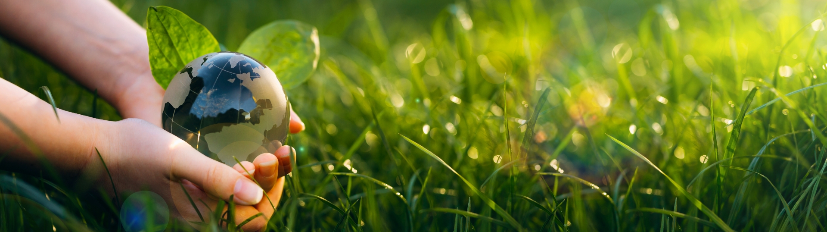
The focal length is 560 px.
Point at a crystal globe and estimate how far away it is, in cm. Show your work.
Location: (227, 108)
Edges: (166, 93), (289, 123)
Apparent size = √((289 - 166)² + (123 - 93)²) = 127 px
Real size ≈ 8.0 cm
Distance = focal length · real size / apparent size = 560 · 8.0 / 127 = 35.3 cm
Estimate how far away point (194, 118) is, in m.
0.353
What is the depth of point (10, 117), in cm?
33.7
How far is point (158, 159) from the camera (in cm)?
34.2
